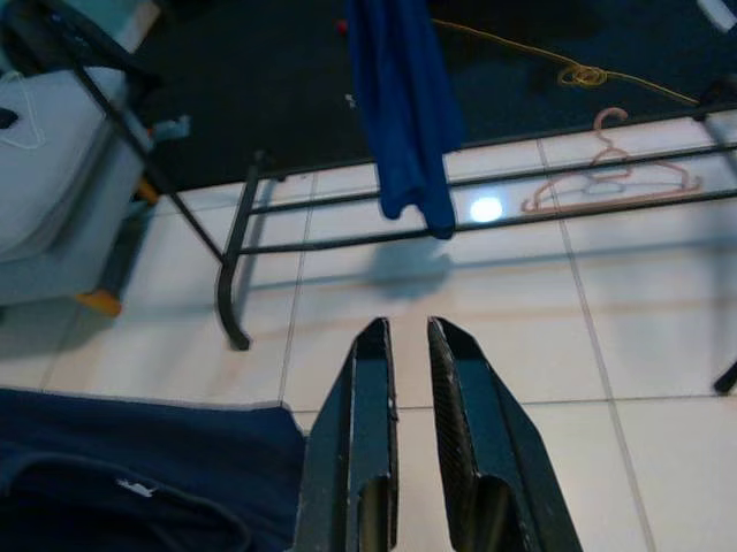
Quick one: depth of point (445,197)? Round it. It's roughly 74 cm from the lens.
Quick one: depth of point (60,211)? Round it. It's roughly 82 cm from the lens.
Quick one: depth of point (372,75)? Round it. It's roughly 59 cm from the lens.
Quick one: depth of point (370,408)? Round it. It's roughly 8 cm from the lens.
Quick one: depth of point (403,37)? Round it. It's roughly 55 cm from the lens.
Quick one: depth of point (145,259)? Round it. It's roughly 113 cm from the lens.
